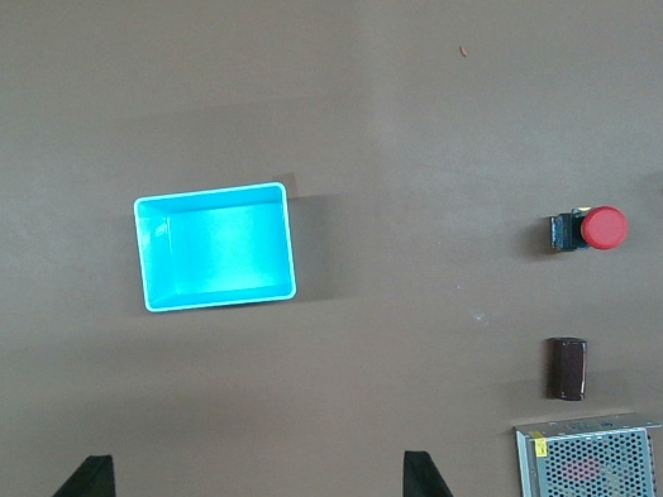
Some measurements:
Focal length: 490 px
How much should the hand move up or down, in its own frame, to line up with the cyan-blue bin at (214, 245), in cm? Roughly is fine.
up by 7 cm
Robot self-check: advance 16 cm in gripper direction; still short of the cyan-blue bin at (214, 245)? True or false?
true
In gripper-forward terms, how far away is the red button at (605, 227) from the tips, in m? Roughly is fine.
~0.28 m
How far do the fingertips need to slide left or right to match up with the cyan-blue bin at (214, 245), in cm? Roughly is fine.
left by 7 cm
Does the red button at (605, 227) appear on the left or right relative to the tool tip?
right
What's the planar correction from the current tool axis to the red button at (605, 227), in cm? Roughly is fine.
right by 29 cm, up by 9 cm
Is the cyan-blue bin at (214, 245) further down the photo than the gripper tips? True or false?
false
